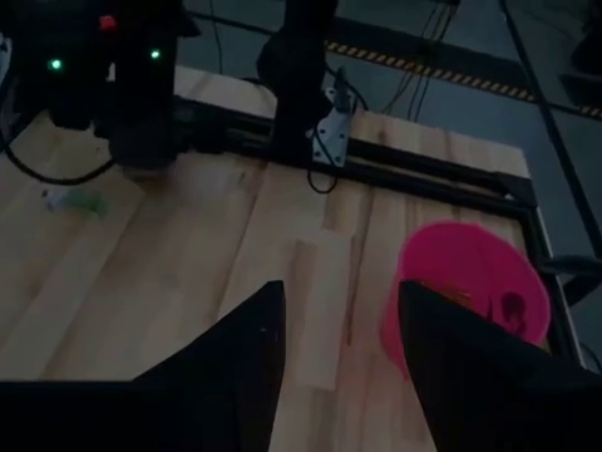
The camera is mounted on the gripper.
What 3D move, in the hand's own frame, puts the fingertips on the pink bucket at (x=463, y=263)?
Right by 0.159 m; down by 0.136 m; forward by 0.307 m.
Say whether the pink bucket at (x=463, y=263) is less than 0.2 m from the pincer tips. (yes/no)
No.
